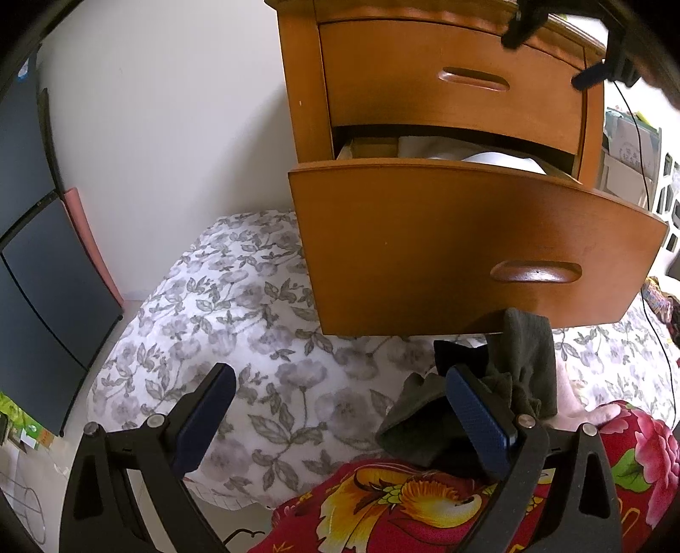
How much distance separates the camera from the dark green cloth at [522, 361], in millimeters?

167

How much distance separates the camera from the red flowered blanket at [383, 510], in millimeters?

101

How much distance separates the camera from the spot at pixel [532, 447], in millimeters?

50

How much distance separates the camera from the floral sheet at [237, 297], in millimeters?

470

How much distance separates the camera from the spot at pixel [277, 406], in millimeters?

308

